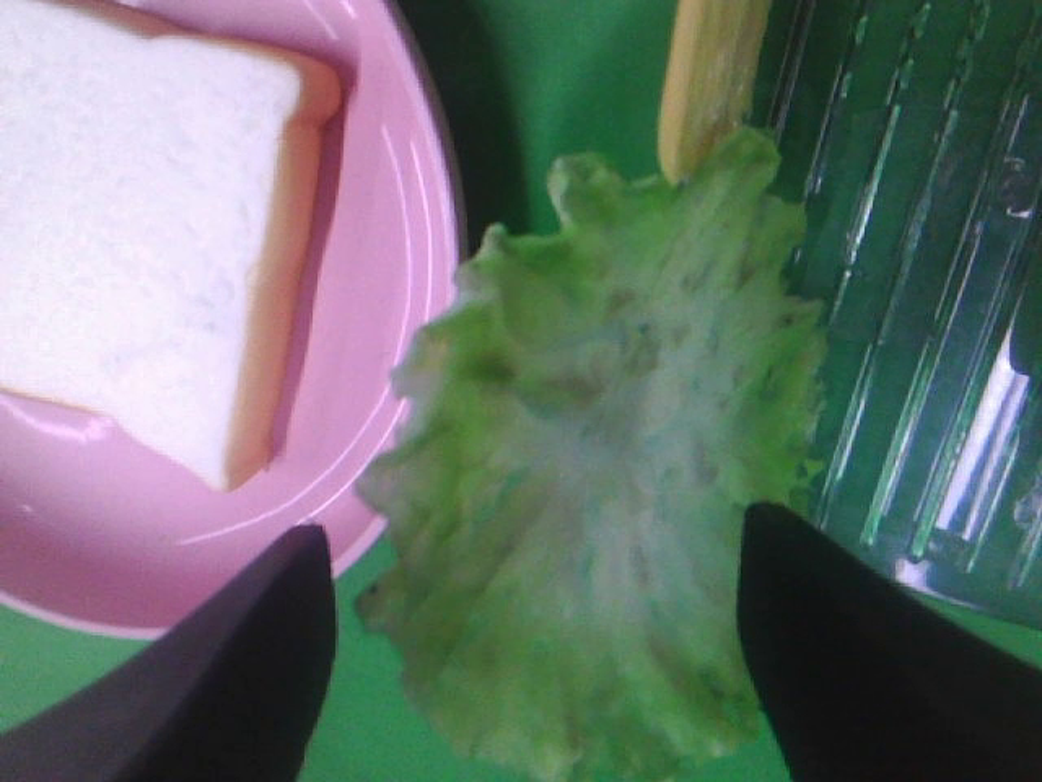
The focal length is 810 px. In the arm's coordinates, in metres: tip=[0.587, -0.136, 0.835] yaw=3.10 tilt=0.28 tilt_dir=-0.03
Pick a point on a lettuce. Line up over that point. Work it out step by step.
Lettuce: at (603, 487)
Where the gripper would land: (546, 519)
Offset right in the image ≈ 0.007 m
Offset up in the image ≈ 0.001 m
Image right, in the arm's axes = (cos(yaw), sin(yaw)) = (cos(3.10), sin(3.10)) = (-0.999, 0.042)
Image up, in the arm's axes = (-sin(yaw), cos(yaw)) = (-0.042, -0.999)
Move = offset right * image right + offset up * image up = 0.007 * (-0.999, 0.042) + 0.001 * (-0.042, -0.999) = (-0.007, -0.001) m
New position = tip + move = (0.587, -0.136) + (-0.007, -0.001) = (0.580, -0.137) m
Distance to move = sqrt((-0.007)^2 + (-0.001)^2) = 0.007 m
Lined up already (within 0.02 m)? 0.007 < 0.02, so yes
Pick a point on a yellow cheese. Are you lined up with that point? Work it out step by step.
Yellow cheese: at (709, 74)
Where the gripper would land: (546, 519)
Offset right in the image ≈ 0.018 m
Offset up in the image ≈ 0.070 m
Image right, in the arm's axes = (cos(yaw), sin(yaw)) = (cos(3.10), sin(3.10)) = (-0.999, 0.042)
Image up, in the arm's axes = (-sin(yaw), cos(yaw)) = (-0.042, -0.999)
Move = offset right * image right + offset up * image up = 0.018 * (-0.999, 0.042) + 0.070 * (-0.042, -0.999) = (-0.021, -0.069) m
New position = tip + move = (0.587, -0.136) + (-0.021, -0.069) = (0.566, -0.205) m
Distance to move = sqrt((-0.021)^2 + (-0.069)^2) = 0.072 m
Lined up (within 0.02 m)? 0.072 >= 0.02, so no
